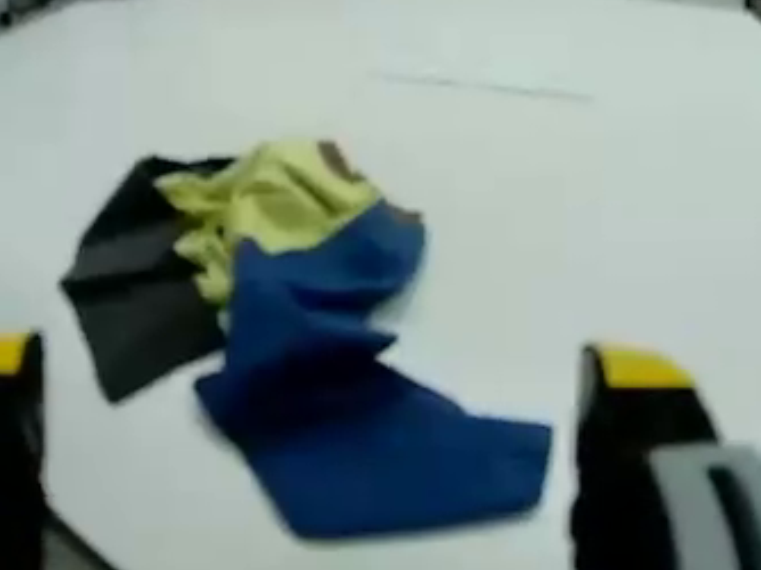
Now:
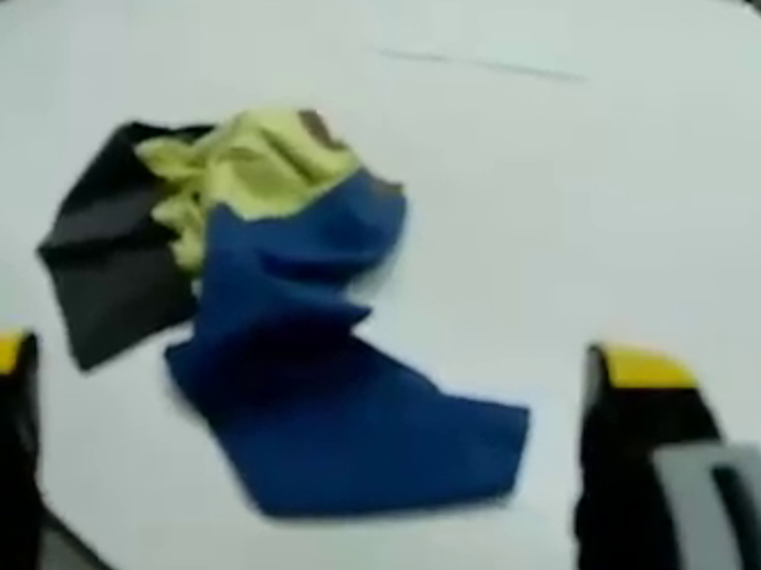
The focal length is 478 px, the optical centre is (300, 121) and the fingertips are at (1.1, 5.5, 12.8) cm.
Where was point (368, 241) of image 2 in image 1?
[389, 269]
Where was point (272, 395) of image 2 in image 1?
[301, 421]
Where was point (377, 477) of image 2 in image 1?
[406, 496]
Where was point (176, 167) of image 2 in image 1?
[196, 201]
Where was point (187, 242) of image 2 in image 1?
[213, 275]
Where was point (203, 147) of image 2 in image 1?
[225, 181]
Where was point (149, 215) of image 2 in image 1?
[171, 249]
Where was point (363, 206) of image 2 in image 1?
[383, 235]
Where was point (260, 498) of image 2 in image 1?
[292, 520]
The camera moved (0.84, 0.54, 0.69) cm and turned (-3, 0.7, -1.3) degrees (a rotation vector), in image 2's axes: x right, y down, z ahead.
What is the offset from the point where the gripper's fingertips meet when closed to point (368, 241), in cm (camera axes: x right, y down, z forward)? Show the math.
In image 1: (389, 269)
Lens distortion: too large to triangulate
Depth ≈ 29.0 cm
Right of the camera ≈ 4.3 cm
Down from the camera ≈ 7.4 cm
Offset = (right, down, depth) - fingertips = (4.3, 7.4, 29.0) - (1.1, 5.5, 12.8) = (3.2, 1.9, 16.2) cm
Would the fingertips close on that exact spot? no
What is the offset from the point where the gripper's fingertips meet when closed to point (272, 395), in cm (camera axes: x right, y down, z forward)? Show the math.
In image 1: (301, 421)
Lens distortion: too large to triangulate
Depth ≈ 21.5 cm
Right of the camera ≈ -1.4 cm
Down from the camera ≈ 13.9 cm
Offset = (right, down, depth) - fingertips = (-1.4, 13.9, 21.5) - (1.1, 5.5, 12.8) = (-2.5, 8.4, 8.7) cm
Would the fingertips close on that exact spot? no
